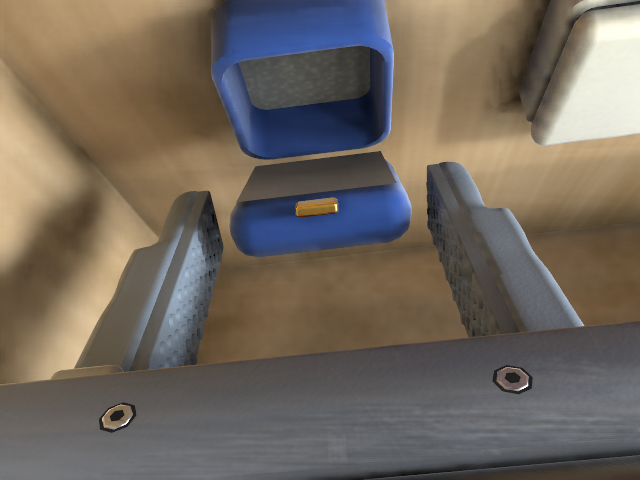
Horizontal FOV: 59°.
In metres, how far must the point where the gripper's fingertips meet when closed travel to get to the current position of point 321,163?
0.013

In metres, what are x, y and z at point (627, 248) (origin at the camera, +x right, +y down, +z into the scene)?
(0.164, 0.005, 0.299)

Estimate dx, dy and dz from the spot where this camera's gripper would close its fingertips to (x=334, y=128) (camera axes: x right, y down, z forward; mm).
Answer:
(4, -26, 13)

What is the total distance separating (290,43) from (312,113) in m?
0.047

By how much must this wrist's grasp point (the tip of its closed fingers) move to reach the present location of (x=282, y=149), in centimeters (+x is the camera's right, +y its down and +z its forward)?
(-1.2, -1.9, 1.1)

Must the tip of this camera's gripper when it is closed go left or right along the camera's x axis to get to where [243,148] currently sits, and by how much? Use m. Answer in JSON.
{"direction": "left", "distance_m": 0.023}

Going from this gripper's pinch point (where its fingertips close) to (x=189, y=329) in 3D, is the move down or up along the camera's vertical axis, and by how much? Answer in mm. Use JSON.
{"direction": "down", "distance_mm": 29}

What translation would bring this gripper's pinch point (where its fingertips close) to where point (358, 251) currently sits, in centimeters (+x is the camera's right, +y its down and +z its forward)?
(2.1, 1.6, 14.6)

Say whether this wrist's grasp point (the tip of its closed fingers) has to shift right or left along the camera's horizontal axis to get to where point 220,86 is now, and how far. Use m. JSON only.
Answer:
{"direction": "left", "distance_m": 0.026}

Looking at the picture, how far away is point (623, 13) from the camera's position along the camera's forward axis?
136 millimetres

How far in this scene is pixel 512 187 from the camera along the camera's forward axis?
10.06 inches

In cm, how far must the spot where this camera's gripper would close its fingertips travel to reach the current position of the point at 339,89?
3.9

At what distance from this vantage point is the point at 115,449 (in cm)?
6.8

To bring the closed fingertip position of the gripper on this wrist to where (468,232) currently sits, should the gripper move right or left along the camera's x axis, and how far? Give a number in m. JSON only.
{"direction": "right", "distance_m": 0.033}

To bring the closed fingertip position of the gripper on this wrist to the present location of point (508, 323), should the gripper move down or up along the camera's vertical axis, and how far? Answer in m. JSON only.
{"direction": "down", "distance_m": 0.024}

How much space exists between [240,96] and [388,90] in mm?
44

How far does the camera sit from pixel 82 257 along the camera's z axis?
19.3cm

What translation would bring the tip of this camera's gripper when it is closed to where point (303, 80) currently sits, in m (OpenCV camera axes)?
(-0.005, -0.039, 0.005)

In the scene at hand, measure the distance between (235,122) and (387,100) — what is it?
4.3cm

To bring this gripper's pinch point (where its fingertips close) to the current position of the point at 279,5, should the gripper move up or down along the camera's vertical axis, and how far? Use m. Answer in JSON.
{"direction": "up", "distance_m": 0.049}
